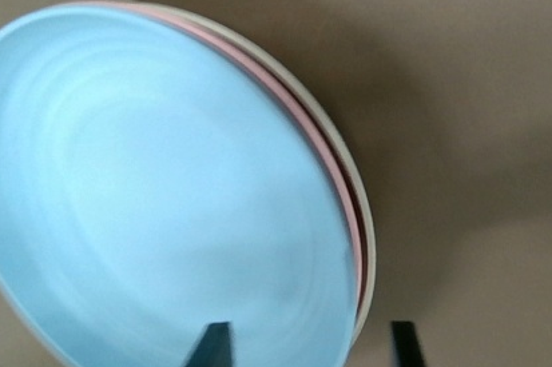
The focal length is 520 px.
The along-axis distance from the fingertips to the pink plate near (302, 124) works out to 0.033 m.
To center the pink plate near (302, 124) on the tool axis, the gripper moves 0.004 m left and 0.069 m up.
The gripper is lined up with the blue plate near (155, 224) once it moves 0.080 m left and 0.018 m up.
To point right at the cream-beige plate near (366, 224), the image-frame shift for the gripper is up.
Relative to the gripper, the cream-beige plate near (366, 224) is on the right.
